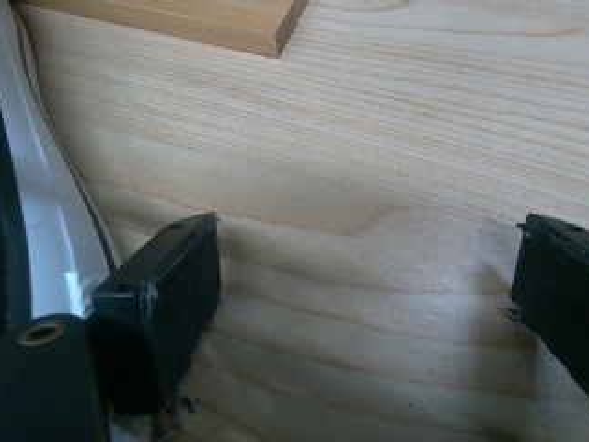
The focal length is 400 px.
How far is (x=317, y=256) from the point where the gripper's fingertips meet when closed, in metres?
0.012

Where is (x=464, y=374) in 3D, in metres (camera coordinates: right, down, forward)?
(0.040, 0.036, 0.091)

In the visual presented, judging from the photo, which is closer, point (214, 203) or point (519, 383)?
point (519, 383)

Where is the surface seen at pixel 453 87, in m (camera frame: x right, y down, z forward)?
(0.056, -0.047, 0.135)

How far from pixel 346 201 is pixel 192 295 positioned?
0.181 feet

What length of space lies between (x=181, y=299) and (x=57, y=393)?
0.084ft

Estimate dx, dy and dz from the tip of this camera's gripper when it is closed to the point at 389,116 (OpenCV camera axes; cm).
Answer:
(1.4, -4.1, 2.0)

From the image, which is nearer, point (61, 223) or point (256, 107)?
point (61, 223)

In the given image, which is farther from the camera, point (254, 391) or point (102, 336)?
point (254, 391)

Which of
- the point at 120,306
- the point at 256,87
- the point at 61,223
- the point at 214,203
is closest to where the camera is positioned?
the point at 120,306

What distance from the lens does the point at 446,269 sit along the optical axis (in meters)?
0.104

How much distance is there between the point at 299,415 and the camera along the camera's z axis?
90 millimetres

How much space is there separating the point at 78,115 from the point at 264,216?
0.077 meters

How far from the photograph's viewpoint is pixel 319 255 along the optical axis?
109 mm

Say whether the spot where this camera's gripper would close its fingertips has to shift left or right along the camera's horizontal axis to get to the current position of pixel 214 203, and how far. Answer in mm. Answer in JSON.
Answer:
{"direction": "left", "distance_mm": 41}

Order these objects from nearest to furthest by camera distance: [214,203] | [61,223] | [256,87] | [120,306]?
[120,306]
[61,223]
[214,203]
[256,87]

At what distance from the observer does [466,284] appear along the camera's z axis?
0.333ft

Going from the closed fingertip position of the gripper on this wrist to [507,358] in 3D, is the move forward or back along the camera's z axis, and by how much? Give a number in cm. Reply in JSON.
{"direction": "back", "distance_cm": 2.0}

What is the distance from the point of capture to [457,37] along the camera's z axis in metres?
0.148

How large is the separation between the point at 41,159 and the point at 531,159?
0.438 ft

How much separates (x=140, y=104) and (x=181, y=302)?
3.63 inches

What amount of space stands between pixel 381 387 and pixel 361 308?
0.019 metres

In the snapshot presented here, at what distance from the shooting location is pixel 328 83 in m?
0.140

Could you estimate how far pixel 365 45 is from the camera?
0.487 feet

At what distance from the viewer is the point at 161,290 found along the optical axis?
6.7 centimetres

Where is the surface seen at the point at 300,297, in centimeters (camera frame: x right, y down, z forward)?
(0.2, 2.0, 10.4)

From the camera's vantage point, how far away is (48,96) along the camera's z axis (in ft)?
0.479
